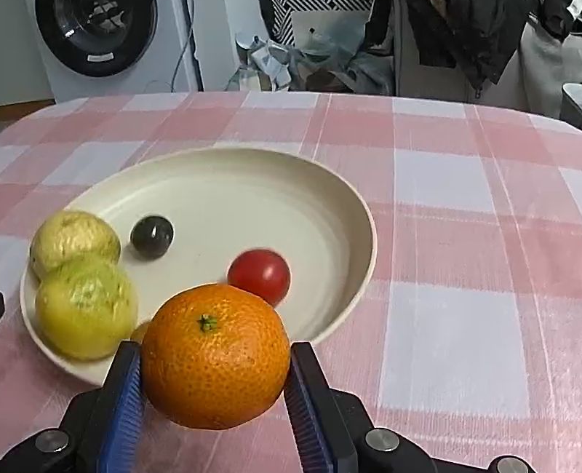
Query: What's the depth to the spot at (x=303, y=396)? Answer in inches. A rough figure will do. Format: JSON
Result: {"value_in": 4}
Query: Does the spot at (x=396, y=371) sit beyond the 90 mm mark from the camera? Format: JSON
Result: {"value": true}
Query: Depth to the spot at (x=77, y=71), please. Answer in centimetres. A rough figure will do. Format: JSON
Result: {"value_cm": 133}
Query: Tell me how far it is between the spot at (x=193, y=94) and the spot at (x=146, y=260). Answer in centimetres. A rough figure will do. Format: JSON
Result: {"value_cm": 27}
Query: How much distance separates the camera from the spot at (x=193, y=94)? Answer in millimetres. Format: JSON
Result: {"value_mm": 455}
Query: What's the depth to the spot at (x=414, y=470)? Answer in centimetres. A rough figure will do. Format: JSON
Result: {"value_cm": 7}
